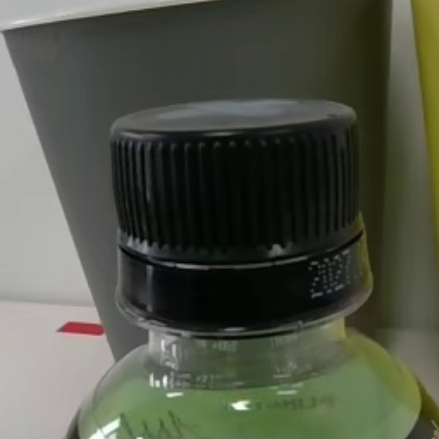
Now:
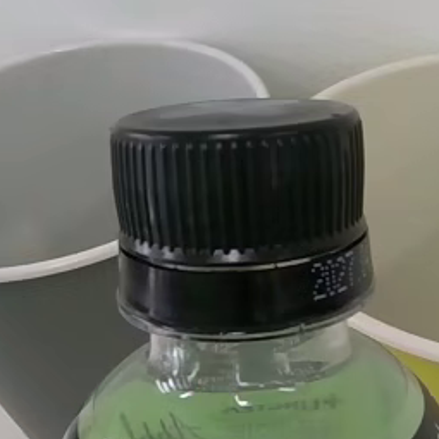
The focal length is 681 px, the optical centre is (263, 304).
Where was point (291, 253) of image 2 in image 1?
moved
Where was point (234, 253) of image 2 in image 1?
moved
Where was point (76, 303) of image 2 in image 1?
[214, 52]
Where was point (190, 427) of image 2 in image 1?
moved
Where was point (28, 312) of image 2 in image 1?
[165, 60]
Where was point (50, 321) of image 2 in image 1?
[184, 78]
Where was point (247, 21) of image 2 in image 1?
out of view
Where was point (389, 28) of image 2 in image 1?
out of view
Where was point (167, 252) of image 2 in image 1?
moved
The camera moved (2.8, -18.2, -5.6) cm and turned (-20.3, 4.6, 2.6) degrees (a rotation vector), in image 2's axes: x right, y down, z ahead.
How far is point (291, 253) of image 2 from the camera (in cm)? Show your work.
Match in image 1: it moved, so can't triangulate
Estimated depth ~ 8.3 cm
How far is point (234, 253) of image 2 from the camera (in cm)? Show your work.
Match in image 1: it moved, so can't triangulate
Estimated depth ~ 8.2 cm
